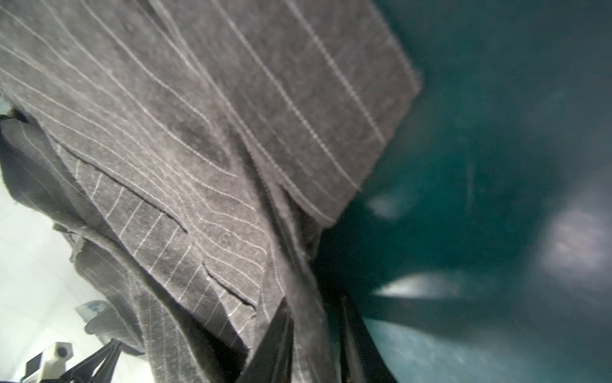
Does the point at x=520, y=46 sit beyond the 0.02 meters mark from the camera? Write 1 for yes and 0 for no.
1

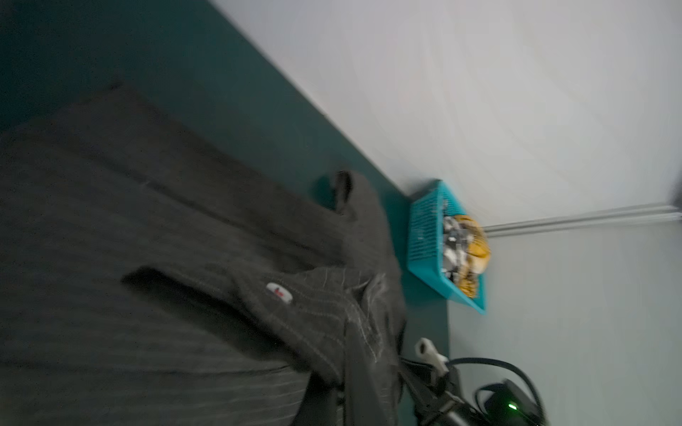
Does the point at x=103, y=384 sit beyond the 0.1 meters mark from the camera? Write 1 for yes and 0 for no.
1

